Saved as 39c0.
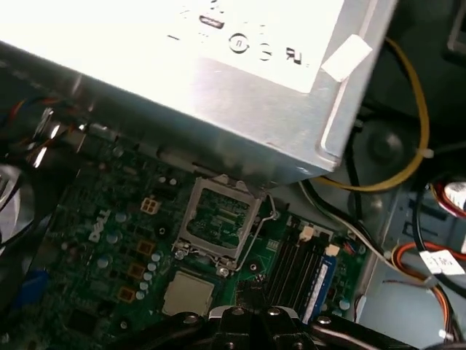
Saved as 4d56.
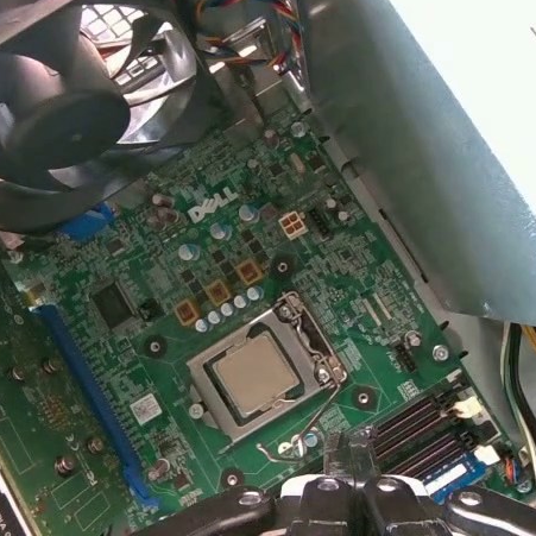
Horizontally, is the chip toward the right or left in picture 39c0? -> Left.
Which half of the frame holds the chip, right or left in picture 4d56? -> Left.
